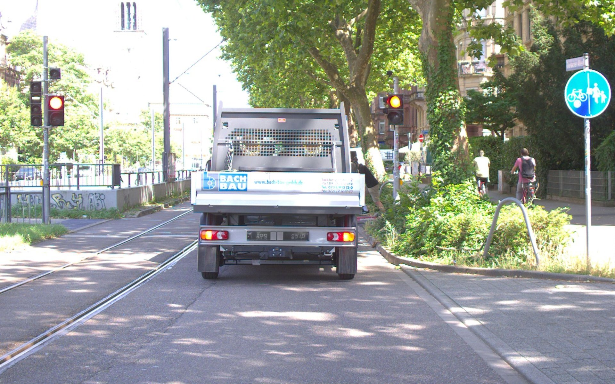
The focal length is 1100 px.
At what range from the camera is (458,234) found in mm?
15803

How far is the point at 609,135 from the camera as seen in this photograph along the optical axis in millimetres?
36355

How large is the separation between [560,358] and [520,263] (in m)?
6.05

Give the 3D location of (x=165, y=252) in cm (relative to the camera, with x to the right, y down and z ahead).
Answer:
(-238, 109, 1859)

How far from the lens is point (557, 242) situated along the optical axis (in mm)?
14638

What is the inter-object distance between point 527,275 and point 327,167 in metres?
3.31

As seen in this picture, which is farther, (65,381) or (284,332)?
(284,332)

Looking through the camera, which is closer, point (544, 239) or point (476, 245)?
point (544, 239)

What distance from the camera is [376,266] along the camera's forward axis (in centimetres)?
1645

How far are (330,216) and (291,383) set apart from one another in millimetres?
5524

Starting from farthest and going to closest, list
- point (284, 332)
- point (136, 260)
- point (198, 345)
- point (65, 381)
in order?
point (136, 260), point (284, 332), point (198, 345), point (65, 381)

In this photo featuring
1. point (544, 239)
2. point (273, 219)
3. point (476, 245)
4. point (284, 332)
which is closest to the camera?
point (284, 332)

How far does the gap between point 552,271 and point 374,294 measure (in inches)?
102

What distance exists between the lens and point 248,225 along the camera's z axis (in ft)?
46.4

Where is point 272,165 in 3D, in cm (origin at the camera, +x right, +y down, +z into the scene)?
(-46, -31, 1542)

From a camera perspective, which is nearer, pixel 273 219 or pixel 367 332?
pixel 367 332

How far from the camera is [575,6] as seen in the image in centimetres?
2206

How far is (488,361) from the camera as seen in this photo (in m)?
8.70

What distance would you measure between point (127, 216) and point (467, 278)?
17.0m

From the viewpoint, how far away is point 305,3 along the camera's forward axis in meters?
28.3

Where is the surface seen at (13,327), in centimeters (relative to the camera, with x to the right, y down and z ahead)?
(-271, 128, 1017)

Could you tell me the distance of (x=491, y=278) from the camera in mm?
14195

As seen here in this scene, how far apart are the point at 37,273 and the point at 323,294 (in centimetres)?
468
